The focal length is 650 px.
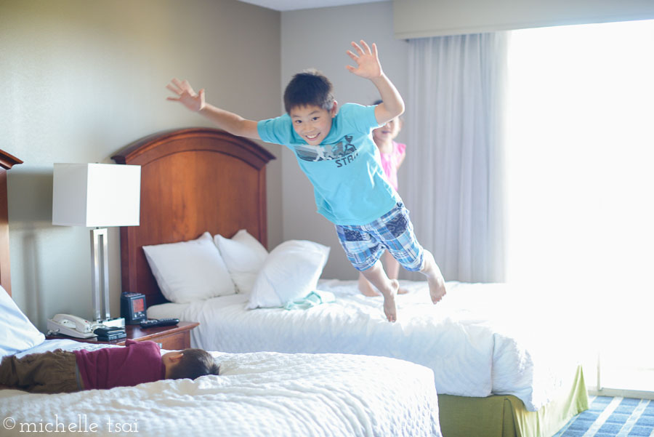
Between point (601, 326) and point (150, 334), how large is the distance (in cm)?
299

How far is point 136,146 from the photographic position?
378 centimetres

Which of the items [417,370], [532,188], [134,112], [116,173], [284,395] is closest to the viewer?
[284,395]

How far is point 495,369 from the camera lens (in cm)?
295

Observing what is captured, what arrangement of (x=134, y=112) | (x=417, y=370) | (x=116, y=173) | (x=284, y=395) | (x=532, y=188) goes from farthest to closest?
(x=532, y=188), (x=134, y=112), (x=116, y=173), (x=417, y=370), (x=284, y=395)

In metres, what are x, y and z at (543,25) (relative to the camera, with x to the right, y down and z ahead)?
(1.46, -1.30, 4.39)

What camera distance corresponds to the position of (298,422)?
186 centimetres

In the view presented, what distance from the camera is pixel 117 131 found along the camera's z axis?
12.3 feet

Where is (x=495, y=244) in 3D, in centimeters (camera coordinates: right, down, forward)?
(121, 19, 468)

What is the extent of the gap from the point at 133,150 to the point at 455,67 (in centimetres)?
239

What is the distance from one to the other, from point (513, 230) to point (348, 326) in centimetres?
189

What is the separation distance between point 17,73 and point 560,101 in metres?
3.42

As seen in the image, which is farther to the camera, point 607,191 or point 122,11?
point 607,191

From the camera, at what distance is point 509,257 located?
15.3ft

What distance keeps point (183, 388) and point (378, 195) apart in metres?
1.25

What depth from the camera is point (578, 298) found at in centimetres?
448

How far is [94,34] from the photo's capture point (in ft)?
11.8

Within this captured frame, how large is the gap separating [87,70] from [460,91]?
2589mm

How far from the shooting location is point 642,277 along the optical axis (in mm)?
4430

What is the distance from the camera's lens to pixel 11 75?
3.12 meters

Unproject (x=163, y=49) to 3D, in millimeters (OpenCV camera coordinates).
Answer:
(-1030, -1064, 4117)

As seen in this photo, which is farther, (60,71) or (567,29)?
(567,29)

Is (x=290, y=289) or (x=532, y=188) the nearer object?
(x=290, y=289)
